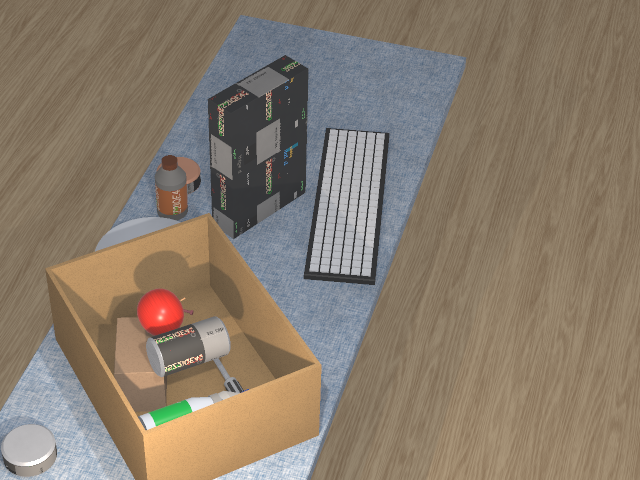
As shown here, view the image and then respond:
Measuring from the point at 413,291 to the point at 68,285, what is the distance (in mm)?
1295

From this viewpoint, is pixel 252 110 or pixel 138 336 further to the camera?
pixel 252 110

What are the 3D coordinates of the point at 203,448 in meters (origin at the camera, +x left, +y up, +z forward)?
(0.179, -0.320, 2.166)

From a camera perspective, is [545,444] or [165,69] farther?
[165,69]

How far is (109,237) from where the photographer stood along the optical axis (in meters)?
2.616

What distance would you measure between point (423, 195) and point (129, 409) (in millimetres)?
1776

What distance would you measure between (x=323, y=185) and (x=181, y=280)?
389 mm

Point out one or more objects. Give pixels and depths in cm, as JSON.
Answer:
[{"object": "box", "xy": [137, 368], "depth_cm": 226.5}, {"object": "can", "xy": [29, 450], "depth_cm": 221.8}]

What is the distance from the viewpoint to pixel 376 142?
111.69 inches

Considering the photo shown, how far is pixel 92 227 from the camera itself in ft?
11.904

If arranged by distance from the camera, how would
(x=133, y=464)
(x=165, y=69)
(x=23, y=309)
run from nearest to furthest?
(x=133, y=464) → (x=23, y=309) → (x=165, y=69)

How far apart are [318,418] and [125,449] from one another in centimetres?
31.1

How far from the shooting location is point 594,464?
310.1 centimetres

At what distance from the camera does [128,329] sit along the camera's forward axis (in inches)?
91.65

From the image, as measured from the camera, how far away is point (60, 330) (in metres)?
2.379

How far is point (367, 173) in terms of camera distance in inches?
108.85

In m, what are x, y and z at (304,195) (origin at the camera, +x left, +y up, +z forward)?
(0.030, 0.086, 2.738)

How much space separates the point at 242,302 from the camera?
241.0 cm
